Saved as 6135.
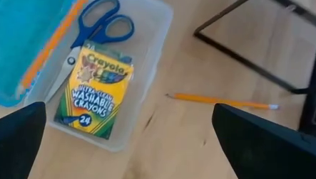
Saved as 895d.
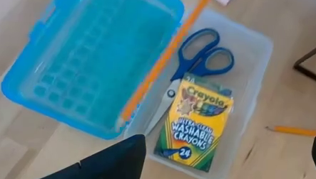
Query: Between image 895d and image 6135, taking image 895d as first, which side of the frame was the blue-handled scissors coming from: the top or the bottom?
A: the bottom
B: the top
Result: A
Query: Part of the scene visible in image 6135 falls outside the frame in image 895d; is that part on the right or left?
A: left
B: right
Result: B
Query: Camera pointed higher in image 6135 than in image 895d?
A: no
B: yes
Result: A
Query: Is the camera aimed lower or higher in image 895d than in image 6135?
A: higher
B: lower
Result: A
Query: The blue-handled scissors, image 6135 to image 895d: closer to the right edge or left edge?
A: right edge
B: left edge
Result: A
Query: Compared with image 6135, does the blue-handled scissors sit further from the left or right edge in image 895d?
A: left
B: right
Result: A
